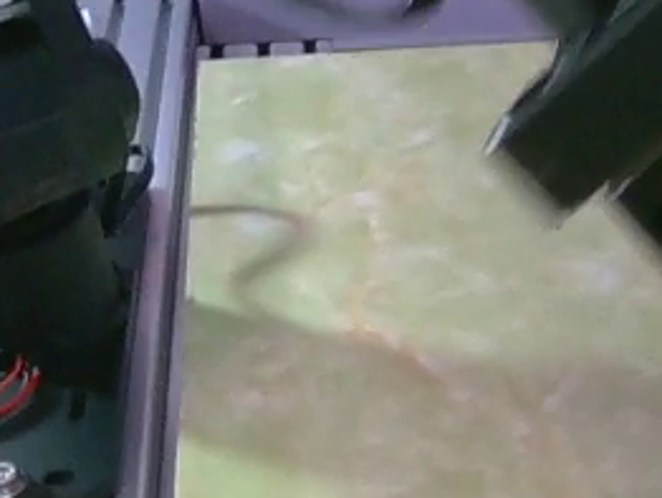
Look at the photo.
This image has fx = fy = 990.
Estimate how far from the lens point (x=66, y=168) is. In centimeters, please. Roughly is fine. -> 36 centimeters
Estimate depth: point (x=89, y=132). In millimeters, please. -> 357 millimeters
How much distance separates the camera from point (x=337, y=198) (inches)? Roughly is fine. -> 20 inches
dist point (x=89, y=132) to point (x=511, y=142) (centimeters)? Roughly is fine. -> 29 centimeters
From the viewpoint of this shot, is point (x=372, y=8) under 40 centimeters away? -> nope
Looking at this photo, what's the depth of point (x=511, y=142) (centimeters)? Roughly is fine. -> 9 centimeters
